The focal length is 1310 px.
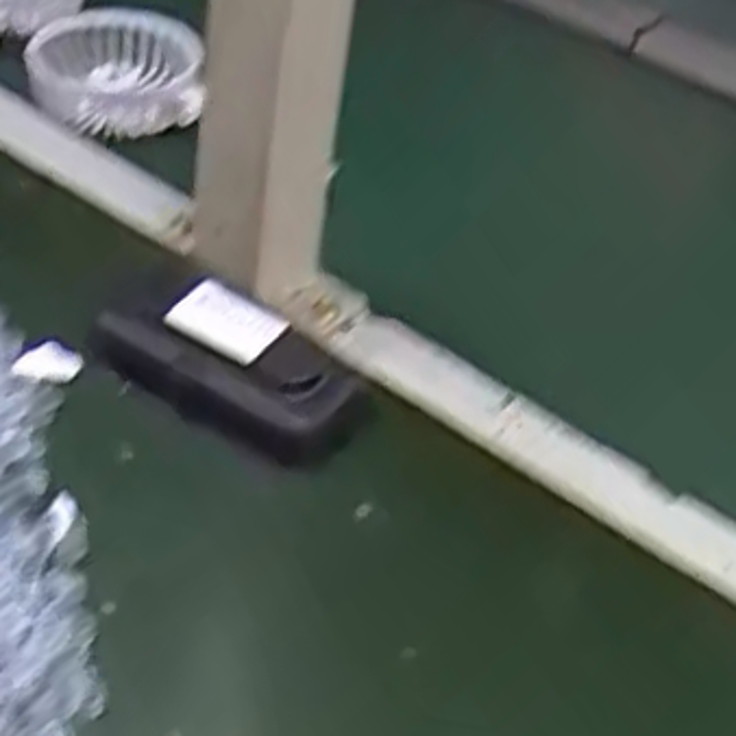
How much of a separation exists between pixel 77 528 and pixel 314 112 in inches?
7.42

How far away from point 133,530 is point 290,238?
0.15 m

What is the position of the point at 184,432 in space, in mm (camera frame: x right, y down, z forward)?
(-67, 23, 480)

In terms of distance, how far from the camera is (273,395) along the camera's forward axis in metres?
0.48

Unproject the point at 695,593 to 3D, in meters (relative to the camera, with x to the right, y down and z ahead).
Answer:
(0.107, 0.073, 0.444)

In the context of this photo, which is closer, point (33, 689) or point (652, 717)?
point (33, 689)

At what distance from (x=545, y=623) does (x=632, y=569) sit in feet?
0.11

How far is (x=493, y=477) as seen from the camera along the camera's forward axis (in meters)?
0.47

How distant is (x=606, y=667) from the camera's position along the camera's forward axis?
17.36 inches

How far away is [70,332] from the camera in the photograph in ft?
1.69

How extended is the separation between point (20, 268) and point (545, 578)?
9.71 inches

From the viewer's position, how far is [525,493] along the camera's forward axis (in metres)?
0.46

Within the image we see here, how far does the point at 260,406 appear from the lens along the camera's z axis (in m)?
0.48

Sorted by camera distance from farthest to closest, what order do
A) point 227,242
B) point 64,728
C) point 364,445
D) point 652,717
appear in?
point 227,242, point 364,445, point 652,717, point 64,728

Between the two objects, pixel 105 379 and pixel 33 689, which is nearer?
pixel 33 689

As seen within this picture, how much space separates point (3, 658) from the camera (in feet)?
1.30

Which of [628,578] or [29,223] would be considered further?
[29,223]

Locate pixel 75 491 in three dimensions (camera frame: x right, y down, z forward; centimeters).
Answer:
(-10.2, 4.3, 45.7)

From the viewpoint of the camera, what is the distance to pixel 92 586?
42.8cm

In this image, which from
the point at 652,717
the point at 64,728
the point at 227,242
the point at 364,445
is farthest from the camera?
the point at 227,242

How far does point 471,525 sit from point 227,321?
11.7 centimetres

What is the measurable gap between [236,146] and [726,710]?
271 mm

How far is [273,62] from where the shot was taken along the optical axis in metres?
0.48
